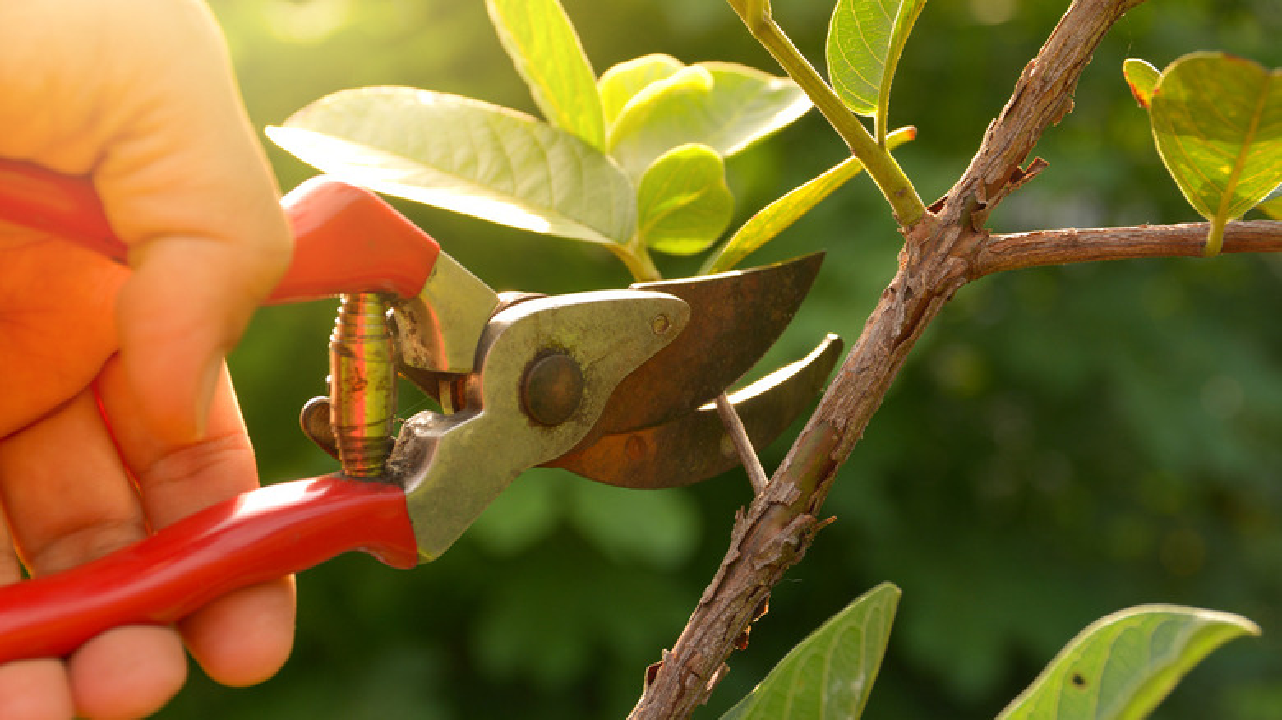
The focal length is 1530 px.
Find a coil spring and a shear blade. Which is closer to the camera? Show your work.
Coil spring: pixel (362, 385), depth ≈ 23.3 cm
Shear blade: pixel (705, 431), depth ≈ 26.3 cm
Depths: 23.3 < 26.3
Closer to the camera: coil spring
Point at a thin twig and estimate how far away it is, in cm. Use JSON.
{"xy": [742, 443], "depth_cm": 25.6}
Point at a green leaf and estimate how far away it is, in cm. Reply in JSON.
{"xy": [465, 160], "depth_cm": 24.6}
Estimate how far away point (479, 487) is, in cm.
24.2
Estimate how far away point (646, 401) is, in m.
0.257
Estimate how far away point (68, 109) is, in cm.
19.9
